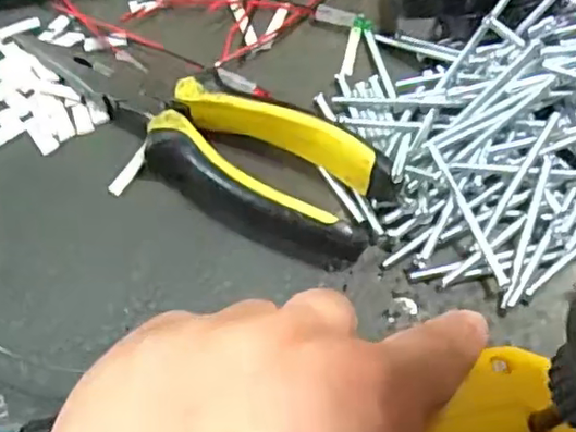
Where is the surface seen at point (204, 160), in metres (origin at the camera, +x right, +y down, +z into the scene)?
(-0.033, -0.022, 0.275)

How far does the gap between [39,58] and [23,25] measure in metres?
0.028

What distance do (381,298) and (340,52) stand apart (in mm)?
130

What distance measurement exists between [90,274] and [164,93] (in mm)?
85

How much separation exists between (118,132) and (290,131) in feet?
0.264

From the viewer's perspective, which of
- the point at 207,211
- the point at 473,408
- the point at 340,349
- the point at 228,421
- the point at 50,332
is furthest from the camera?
the point at 207,211

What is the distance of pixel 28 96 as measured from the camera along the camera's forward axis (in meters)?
0.316

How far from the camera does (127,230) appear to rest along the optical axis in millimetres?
282

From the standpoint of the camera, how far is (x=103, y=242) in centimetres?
27.9

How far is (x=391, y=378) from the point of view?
0.567ft

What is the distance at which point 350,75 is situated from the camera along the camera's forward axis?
1.058 ft

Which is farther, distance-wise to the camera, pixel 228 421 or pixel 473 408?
pixel 473 408

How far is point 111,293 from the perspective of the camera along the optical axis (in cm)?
26.6

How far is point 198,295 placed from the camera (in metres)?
0.265

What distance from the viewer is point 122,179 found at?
0.292 metres

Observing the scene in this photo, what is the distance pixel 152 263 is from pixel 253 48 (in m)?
0.119

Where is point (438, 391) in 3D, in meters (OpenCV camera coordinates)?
(0.040, 0.047, 0.188)

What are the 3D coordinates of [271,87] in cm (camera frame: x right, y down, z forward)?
(-0.7, -5.8, 31.8)

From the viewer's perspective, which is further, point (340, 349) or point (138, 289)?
point (138, 289)

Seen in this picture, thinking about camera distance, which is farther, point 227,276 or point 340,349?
point 227,276

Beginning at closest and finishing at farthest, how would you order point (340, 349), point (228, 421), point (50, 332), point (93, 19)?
point (228, 421) < point (340, 349) < point (50, 332) < point (93, 19)

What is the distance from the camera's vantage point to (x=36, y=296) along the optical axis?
26.6cm

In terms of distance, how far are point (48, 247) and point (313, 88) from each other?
0.133 metres
